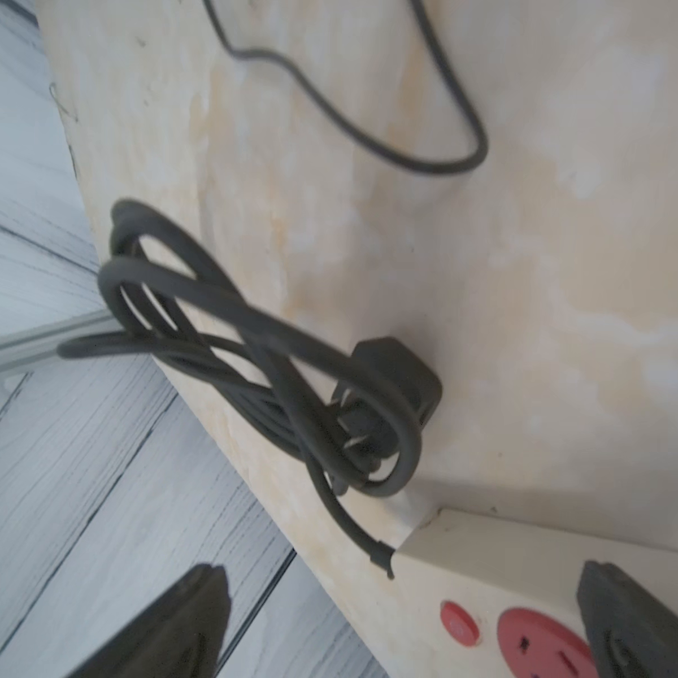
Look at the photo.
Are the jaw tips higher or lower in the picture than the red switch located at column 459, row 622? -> higher
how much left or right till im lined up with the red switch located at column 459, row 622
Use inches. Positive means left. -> -0.9
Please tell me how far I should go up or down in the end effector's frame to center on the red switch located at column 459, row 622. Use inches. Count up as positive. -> -1.7
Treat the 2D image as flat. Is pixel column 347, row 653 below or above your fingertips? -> below
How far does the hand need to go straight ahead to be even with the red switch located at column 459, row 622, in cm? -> 1.4
